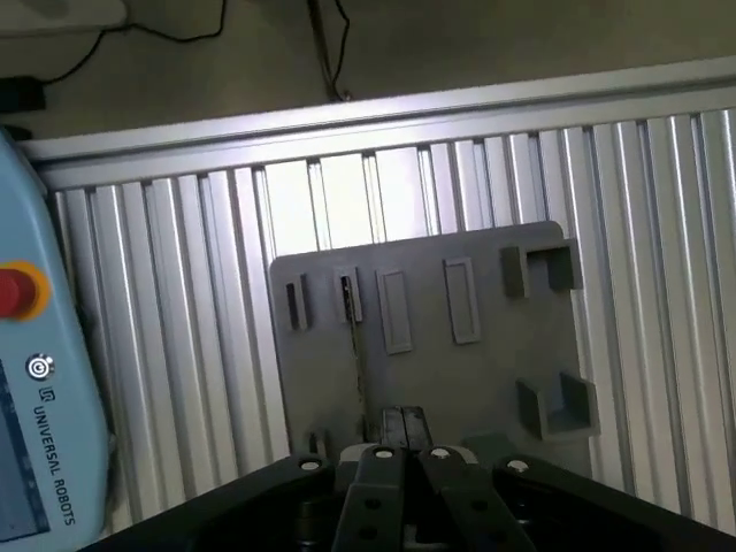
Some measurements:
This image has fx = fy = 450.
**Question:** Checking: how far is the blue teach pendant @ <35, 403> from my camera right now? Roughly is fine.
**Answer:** 28 centimeters.

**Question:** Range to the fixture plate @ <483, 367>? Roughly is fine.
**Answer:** 32 centimeters.

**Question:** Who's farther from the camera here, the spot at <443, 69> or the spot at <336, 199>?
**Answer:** The spot at <443, 69>.

